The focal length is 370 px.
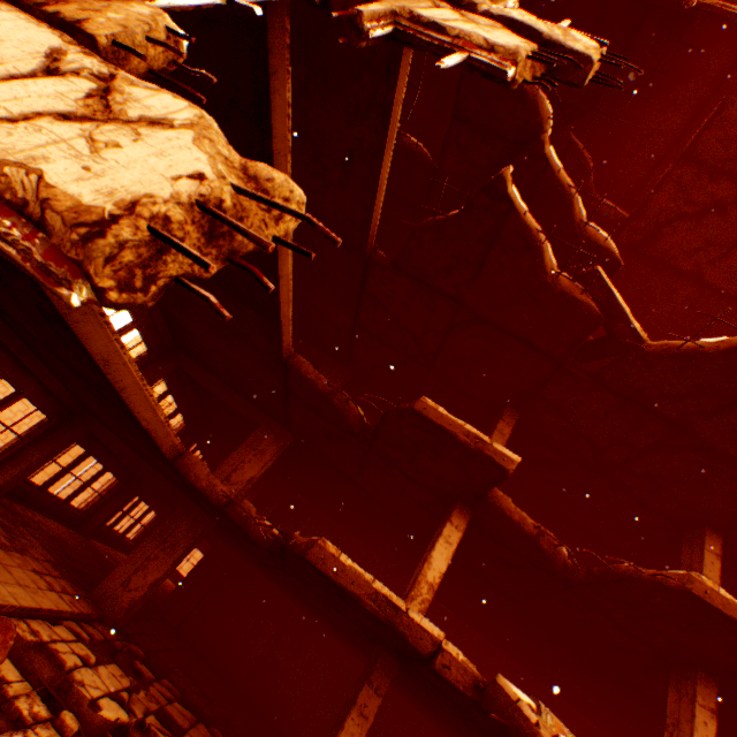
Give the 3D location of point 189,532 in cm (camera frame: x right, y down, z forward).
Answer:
(-443, 406, 912)

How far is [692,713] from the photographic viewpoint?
633 cm

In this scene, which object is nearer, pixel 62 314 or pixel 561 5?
pixel 62 314

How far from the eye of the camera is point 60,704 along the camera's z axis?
4.85 metres

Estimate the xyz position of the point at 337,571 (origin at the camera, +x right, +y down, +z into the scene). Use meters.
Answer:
(-0.41, 2.74, 4.98)

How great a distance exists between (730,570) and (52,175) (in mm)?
13454

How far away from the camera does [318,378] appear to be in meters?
8.24

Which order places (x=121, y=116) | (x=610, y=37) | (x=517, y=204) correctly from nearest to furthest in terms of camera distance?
(x=121, y=116), (x=517, y=204), (x=610, y=37)

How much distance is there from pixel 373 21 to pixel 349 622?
859cm

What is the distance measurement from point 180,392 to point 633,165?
57.6 ft

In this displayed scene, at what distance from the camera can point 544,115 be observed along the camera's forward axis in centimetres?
745

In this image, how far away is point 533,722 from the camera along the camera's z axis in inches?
142

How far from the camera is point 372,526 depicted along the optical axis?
40.7ft

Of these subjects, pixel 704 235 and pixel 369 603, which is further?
pixel 704 235

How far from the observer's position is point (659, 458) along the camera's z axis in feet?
26.2

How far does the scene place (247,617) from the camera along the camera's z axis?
486 inches

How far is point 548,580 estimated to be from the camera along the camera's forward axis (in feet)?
25.8

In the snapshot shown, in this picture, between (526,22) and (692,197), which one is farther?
(692,197)

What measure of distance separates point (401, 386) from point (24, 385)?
9612 millimetres

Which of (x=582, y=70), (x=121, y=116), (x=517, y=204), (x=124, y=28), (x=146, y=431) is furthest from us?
(x=517, y=204)

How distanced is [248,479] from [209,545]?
50.6ft

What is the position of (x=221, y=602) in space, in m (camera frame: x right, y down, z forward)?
(-4.97, 7.93, 12.47)

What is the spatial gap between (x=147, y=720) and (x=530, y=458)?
9.62 m
